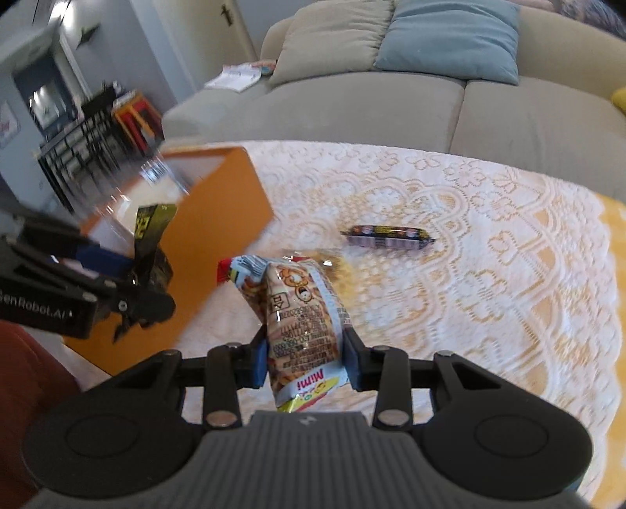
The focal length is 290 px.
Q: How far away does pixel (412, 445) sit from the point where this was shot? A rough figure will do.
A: roughly 2 in
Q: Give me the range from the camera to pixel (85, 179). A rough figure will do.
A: roughly 113 in
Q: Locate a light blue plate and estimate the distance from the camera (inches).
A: This photo doesn't show any light blue plate.
